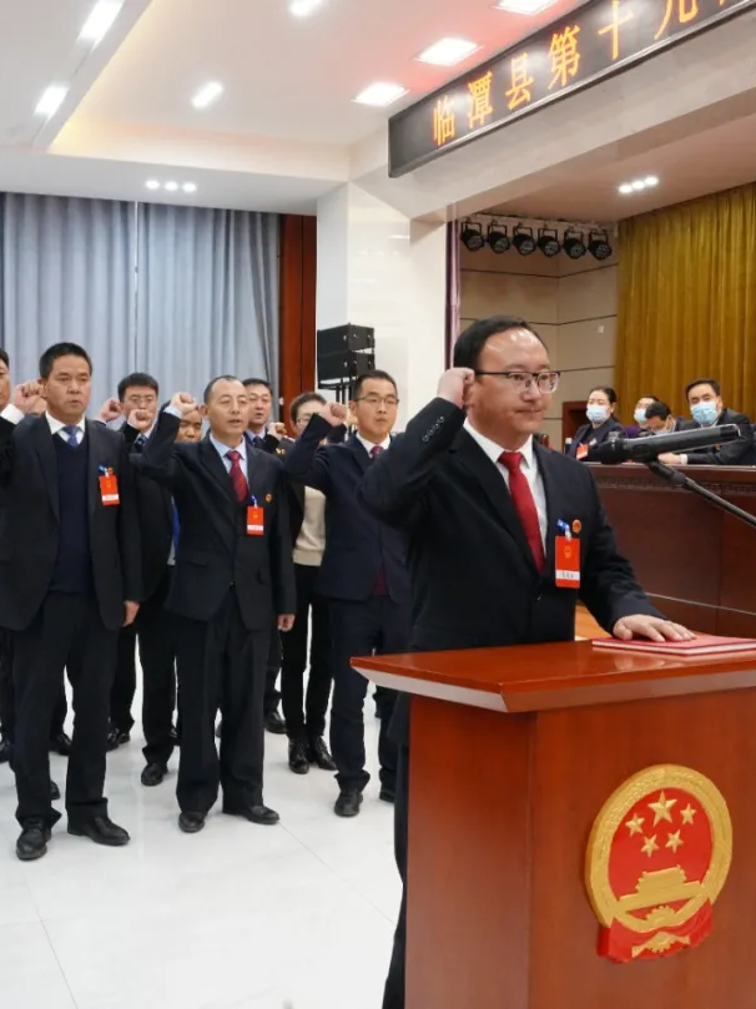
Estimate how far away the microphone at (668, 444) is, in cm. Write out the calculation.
Edge pixels: (587, 454), (738, 437)
Physical span parallel to the image plane ≈ 24.1 cm
Span in the image = √((738 - 587)² + (454 - 437)²) = 152 px
Focal length ≈ 1060 px
Depth = focal length · physical span / span in the image = 1060 · 24.1 / 152 = 168.1 cm
